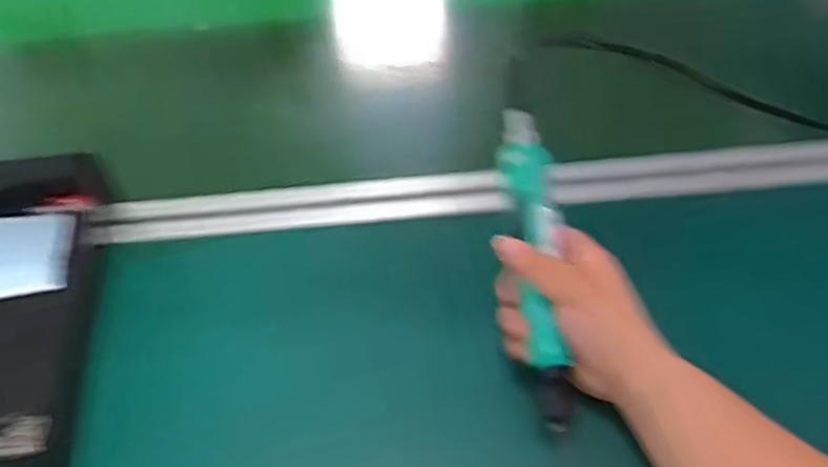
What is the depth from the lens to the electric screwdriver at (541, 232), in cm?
54.3
